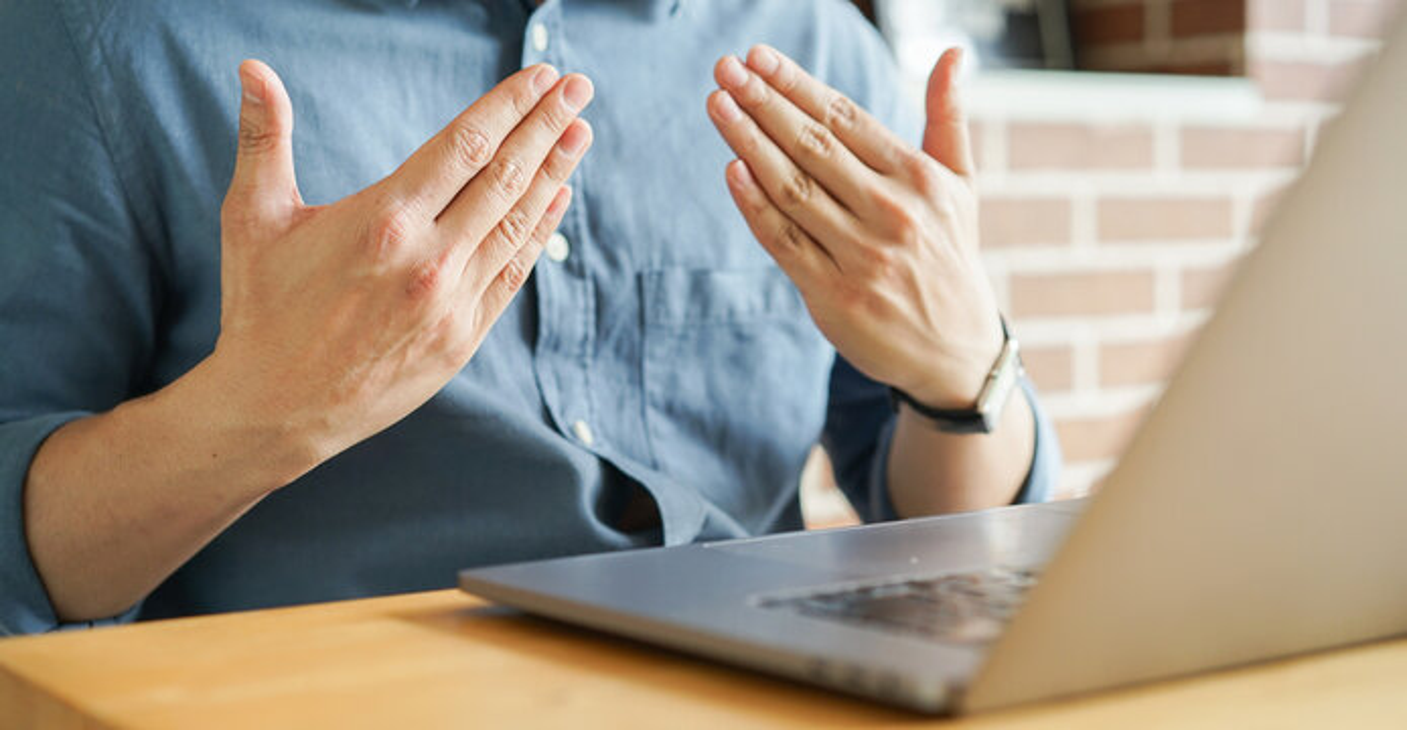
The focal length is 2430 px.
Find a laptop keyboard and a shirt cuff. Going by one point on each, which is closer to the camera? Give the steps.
Laptop keyboard: pixel (923, 605), depth: about 75.1 cm
Shirt cuff: pixel (1024, 495), depth: about 118.9 cm
Comparison: 75.1 < 118.9
Answer: laptop keyboard
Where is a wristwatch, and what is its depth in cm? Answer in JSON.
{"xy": [986, 396], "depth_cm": 112.2}
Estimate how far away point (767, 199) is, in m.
1.068
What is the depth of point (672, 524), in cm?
109.4
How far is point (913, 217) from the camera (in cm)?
107.2
